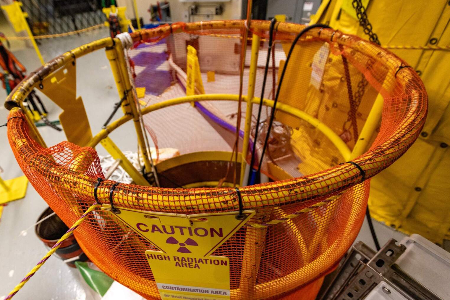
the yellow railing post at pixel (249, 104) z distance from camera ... 1.4 m.
